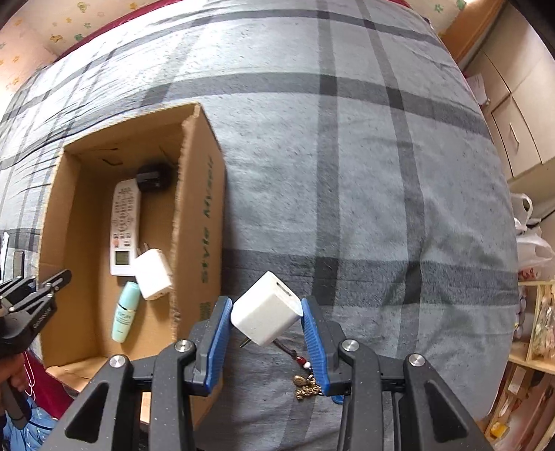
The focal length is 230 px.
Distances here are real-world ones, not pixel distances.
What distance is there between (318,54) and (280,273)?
0.39m

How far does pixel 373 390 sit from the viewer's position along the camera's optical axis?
49 mm

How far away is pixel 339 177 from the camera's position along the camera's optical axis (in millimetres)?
274

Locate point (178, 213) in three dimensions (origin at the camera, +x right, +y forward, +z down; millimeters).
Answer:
(-73, 158, -10)

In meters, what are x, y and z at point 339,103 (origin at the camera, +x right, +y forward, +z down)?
(0.095, 0.303, -0.186)

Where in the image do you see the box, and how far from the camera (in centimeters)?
(197, 216), 18.8 centimeters

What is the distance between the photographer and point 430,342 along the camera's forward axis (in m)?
0.21

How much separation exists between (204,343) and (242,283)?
17.9 cm

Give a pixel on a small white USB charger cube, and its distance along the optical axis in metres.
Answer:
[266, 309], 0.105 metres

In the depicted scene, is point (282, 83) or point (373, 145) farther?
point (282, 83)

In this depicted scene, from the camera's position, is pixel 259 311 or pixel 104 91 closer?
pixel 259 311

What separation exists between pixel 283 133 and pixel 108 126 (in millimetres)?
223

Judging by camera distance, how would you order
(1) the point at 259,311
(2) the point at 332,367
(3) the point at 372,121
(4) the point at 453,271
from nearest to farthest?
(2) the point at 332,367 < (1) the point at 259,311 < (4) the point at 453,271 < (3) the point at 372,121

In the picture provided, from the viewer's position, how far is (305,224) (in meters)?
0.26

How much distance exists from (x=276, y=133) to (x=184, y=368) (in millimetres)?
292

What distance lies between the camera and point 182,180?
163 millimetres

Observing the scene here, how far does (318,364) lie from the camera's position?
0.07 metres

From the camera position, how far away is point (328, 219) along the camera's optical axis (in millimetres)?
262

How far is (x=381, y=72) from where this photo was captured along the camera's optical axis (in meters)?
0.32
